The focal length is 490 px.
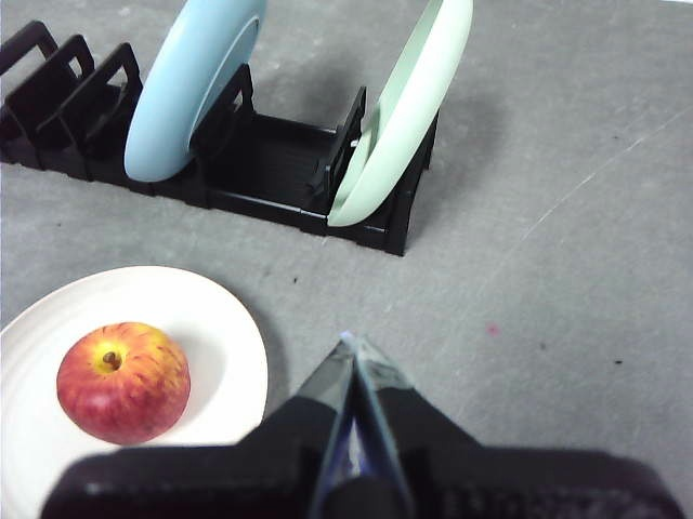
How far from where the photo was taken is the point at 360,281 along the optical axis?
1.287 ft

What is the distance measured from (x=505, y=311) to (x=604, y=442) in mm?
108

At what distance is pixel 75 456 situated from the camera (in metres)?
0.309

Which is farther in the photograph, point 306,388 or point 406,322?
point 406,322

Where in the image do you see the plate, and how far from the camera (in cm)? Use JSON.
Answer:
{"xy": [218, 346], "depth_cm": 35.2}

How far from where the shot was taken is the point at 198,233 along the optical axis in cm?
41.9

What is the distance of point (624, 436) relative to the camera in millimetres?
323

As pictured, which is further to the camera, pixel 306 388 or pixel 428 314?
pixel 428 314

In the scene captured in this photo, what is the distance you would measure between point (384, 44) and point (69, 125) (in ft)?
1.152

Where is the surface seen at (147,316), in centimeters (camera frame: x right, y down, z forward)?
(-15.4, 4.3, 36.4)

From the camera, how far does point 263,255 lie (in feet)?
1.332

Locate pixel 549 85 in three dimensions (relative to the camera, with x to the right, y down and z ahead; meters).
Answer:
(0.211, -0.187, 0.532)

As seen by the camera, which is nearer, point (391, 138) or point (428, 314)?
point (391, 138)

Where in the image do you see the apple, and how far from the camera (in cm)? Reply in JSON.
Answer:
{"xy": [122, 381], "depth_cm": 27.3}

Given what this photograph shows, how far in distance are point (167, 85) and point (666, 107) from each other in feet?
1.615

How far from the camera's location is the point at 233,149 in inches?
17.91

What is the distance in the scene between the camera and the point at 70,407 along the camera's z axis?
26.8 centimetres

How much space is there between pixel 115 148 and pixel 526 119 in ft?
1.327

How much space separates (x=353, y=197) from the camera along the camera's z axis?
30.4 centimetres
